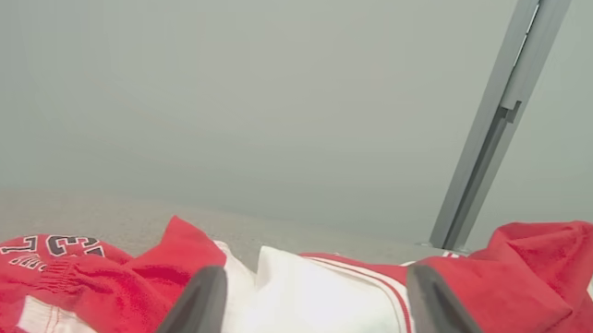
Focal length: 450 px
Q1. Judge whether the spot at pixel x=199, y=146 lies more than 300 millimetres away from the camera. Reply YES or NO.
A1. YES.

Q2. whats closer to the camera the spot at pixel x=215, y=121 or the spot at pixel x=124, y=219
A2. The spot at pixel x=124, y=219 sits closer.

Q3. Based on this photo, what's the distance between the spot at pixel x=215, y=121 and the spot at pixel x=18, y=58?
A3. My estimate is 274 millimetres.

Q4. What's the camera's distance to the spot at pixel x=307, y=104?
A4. Looks like 687 millimetres.

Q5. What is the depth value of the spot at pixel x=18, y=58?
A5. Roughly 666 millimetres from the viewpoint.

